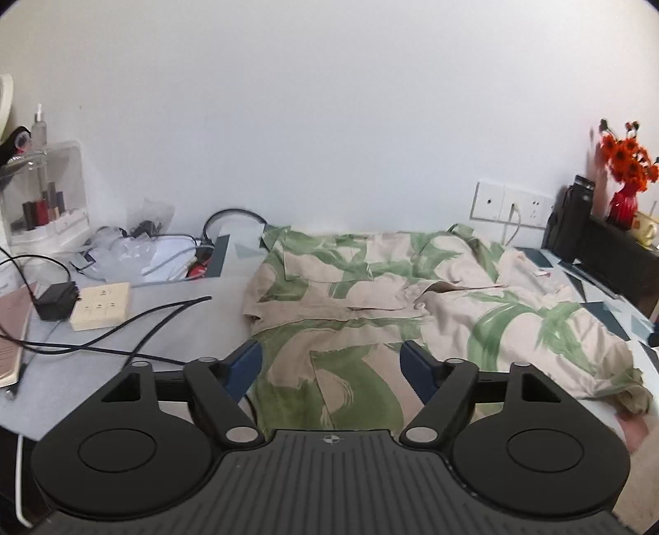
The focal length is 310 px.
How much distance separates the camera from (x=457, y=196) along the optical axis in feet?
2.12

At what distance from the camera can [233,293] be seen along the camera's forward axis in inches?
17.07

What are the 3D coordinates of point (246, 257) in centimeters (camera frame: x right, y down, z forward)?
(-14.6, -2.5, 53.4)

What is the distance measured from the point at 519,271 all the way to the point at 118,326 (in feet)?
2.42

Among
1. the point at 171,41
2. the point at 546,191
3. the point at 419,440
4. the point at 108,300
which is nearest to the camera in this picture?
the point at 419,440

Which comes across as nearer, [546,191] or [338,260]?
[338,260]

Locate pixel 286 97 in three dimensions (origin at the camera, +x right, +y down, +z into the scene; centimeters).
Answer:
(-7.9, -32.8, 50.7)

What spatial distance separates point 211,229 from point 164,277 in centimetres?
16.9

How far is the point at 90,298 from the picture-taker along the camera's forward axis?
0.34 m

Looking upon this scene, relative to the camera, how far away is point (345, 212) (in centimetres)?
63.8

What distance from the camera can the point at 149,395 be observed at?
0.227 feet

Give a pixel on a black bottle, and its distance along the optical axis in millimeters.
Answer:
(571, 218), 633 millimeters

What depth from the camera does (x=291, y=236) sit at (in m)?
0.55

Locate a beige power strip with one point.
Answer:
[101,310]

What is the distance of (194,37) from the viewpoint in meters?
0.41

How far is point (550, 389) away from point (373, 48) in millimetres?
614

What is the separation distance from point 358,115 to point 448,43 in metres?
0.26

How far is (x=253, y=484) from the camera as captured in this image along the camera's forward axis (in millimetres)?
45
